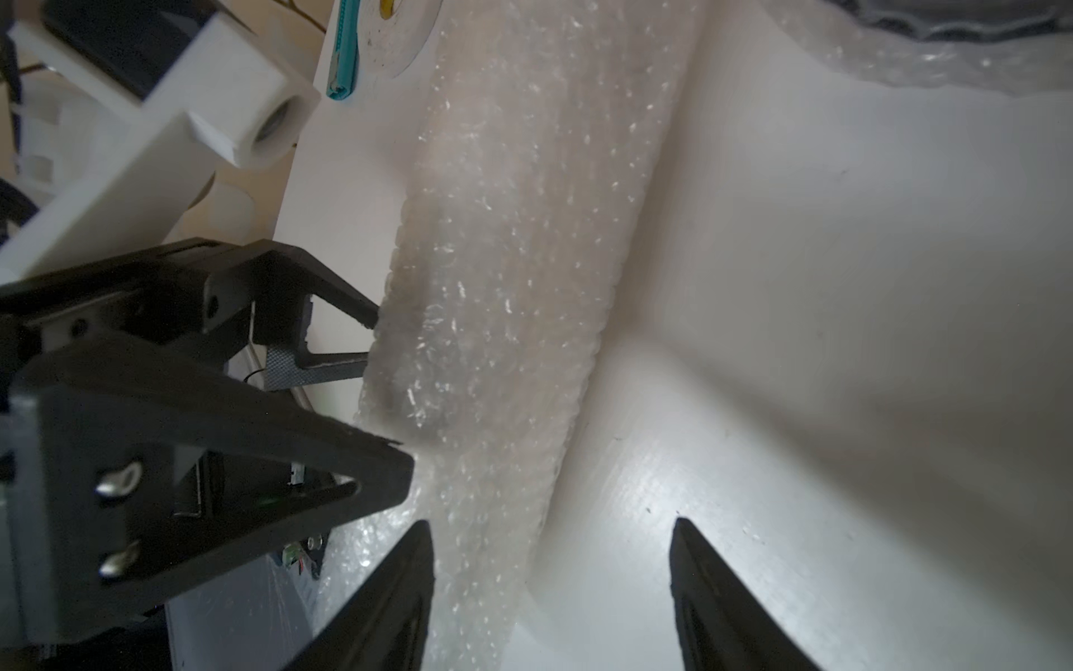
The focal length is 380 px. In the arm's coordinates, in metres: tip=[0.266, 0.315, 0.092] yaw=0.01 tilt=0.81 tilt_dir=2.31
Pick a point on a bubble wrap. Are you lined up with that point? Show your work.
Bubble wrap: at (556, 78)
Where the gripper would land if lowered vertically: (657, 474)
Gap right in the image ≈ -0.002 m
Gap up in the image ≈ 0.126 m
Image right, in the arm's axes = (cos(yaw), sin(yaw)) = (cos(0.01), sin(0.01)) = (1.000, 0.010)
Image up, in the arm's axes = (-sin(yaw), cos(yaw)) = (-0.010, 1.000)
Move = gap right * image right + gap up * image up = -0.002 * (1.000, 0.010) + 0.126 * (-0.010, 1.000) = (-0.003, 0.126) m
Target = tip + move = (0.266, 0.315) + (-0.003, 0.126) = (0.263, 0.441) m
Length of the move = sqrt((-0.003)^2 + 0.126^2) = 0.126 m
Lined up (within 0.02 m)? 0.126 >= 0.02, so no
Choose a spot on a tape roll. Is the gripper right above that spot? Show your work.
Tape roll: at (393, 38)
Where the gripper would land if lowered vertically: (657, 474)
Gap right in the image ≈ -0.210 m
Gap up in the image ≈ 0.300 m
Image right, in the arm's axes = (cos(yaw), sin(yaw)) = (cos(0.01), sin(0.01)) = (1.000, 0.010)
Image up, in the arm's axes = (-sin(yaw), cos(yaw)) = (-0.010, 1.000)
Move = gap right * image right + gap up * image up = -0.210 * (1.000, 0.010) + 0.300 * (-0.010, 1.000) = (-0.213, 0.298) m
Target = tip + move = (0.266, 0.315) + (-0.213, 0.298) = (0.053, 0.613) m
Length of the move = sqrt((-0.213)^2 + 0.298^2) = 0.366 m
Lined up (within 0.02 m)? 0.366 >= 0.02, so no
